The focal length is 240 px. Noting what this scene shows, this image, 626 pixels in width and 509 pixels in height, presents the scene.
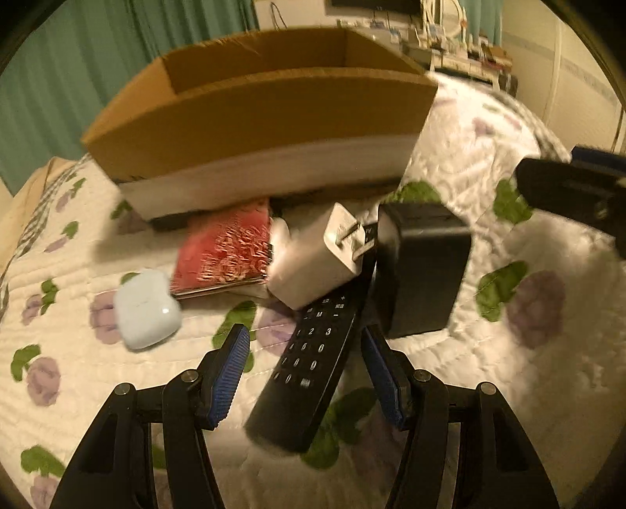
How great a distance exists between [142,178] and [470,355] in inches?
8.62

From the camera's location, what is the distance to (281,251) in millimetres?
138

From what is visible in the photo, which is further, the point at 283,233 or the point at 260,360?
the point at 283,233

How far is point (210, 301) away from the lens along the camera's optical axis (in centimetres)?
15.3

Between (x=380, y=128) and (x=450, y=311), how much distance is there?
122mm

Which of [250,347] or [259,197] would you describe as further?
[259,197]

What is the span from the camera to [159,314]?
13.4cm

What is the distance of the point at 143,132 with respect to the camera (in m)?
0.096

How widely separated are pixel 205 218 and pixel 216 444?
0.488ft

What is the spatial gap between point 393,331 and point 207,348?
111 millimetres

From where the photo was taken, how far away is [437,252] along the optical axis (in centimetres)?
8.9

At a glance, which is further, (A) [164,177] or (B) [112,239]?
(B) [112,239]

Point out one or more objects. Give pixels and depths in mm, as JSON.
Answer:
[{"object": "red patterned booklet", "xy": [227, 251], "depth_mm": 142}, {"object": "black box-shaped block", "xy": [423, 270], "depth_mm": 94}, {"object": "pale blue earbud case", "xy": [147, 309], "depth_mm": 132}, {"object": "white plug adapter", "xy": [313, 255], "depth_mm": 112}, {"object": "black remote control", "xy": [309, 364], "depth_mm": 105}]

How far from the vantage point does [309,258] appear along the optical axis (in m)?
0.114

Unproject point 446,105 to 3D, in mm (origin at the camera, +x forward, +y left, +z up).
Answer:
(199, -169, 194)

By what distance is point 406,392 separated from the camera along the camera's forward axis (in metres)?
0.067

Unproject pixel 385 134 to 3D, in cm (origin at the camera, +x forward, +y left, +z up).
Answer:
(14.1, -5.6, 9.2)

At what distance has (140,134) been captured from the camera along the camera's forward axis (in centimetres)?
9.6
